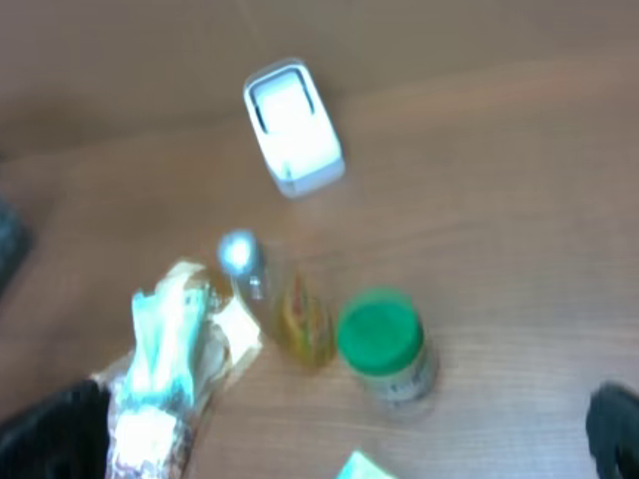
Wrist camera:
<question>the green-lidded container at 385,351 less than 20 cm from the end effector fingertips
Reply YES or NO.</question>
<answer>NO</answer>
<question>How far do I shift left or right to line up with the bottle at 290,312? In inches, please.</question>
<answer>2.2 in left</answer>
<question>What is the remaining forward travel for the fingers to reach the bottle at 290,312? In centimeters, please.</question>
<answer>approx. 24.3 cm</answer>
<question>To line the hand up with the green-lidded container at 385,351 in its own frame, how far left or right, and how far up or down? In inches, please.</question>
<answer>0.7 in right; 6.1 in down</answer>
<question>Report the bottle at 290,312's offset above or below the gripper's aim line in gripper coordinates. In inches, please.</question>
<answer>5.7 in down</answer>
